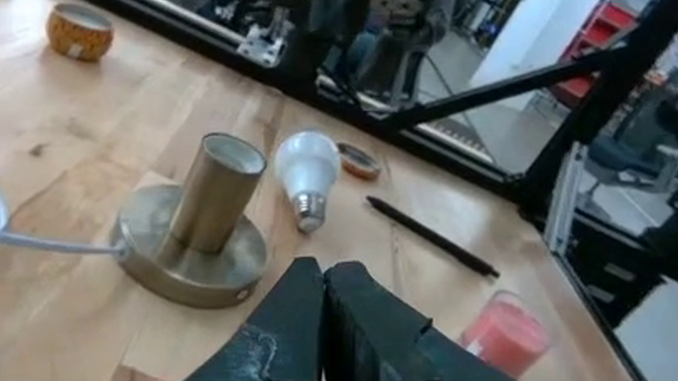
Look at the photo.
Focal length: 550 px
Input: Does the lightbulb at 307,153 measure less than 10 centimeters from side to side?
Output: Yes.
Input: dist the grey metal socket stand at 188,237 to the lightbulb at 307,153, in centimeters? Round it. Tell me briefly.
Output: Straight line: 16 centimeters.
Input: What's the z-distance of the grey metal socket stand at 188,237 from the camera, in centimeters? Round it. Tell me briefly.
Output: The depth is 32 centimeters.
